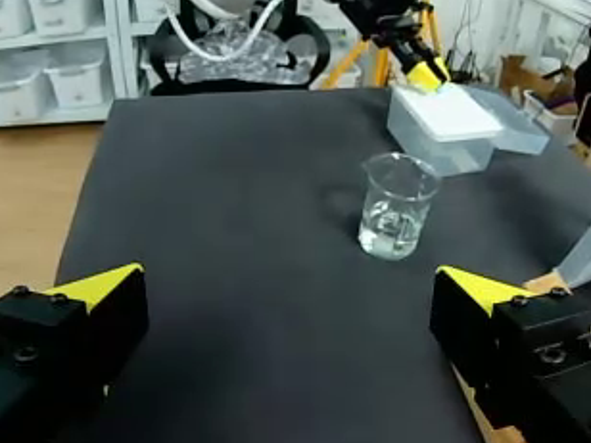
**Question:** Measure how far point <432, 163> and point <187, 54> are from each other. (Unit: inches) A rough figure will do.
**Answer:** Approx. 45 inches

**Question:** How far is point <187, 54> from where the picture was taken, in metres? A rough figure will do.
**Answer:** Approx. 1.33 metres

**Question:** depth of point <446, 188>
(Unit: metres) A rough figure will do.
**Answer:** Approx. 0.46 metres

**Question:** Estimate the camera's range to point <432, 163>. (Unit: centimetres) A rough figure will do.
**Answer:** Approx. 46 centimetres

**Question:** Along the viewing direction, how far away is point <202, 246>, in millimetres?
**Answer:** Approx. 378 millimetres

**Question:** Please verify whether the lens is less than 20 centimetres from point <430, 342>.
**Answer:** No

